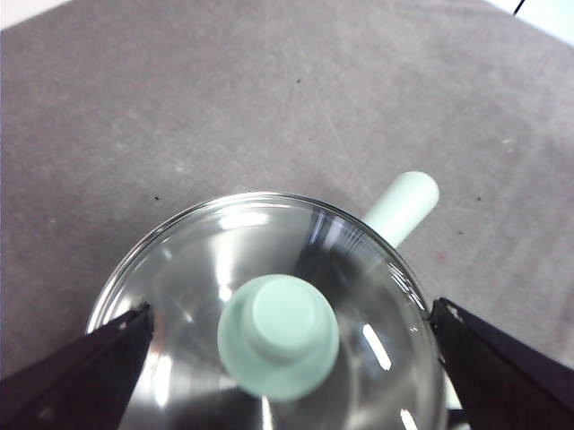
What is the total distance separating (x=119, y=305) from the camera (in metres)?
0.179

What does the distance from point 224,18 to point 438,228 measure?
1.236ft

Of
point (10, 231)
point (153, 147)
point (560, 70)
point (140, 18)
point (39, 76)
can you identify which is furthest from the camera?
point (560, 70)

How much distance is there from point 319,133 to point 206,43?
0.187 metres

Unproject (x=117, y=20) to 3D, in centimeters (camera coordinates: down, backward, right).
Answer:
(-23.8, -49.8, -21.4)

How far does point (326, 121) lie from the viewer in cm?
46.0

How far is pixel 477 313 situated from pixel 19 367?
36.7 centimetres

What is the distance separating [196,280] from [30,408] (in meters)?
0.118

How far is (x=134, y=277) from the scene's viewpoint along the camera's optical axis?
18.6 centimetres

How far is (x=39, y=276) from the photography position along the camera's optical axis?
1.071 ft

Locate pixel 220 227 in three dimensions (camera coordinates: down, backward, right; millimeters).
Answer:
(6, -204, -37)

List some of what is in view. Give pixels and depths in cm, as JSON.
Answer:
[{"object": "knob", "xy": [279, 334], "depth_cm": 14.7}]

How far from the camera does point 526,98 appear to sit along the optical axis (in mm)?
528

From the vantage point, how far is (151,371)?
6.86 inches

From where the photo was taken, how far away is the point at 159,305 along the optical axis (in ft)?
0.608

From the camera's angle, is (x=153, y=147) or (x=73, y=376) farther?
(x=153, y=147)

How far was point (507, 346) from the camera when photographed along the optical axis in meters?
0.090

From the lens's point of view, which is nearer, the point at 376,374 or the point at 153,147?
the point at 376,374
